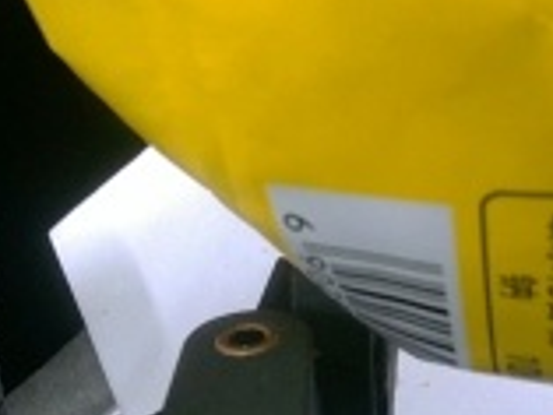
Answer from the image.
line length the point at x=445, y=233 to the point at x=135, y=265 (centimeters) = 35
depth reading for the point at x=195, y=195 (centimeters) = 41
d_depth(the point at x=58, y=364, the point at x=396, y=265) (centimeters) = 144
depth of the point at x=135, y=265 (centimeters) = 40
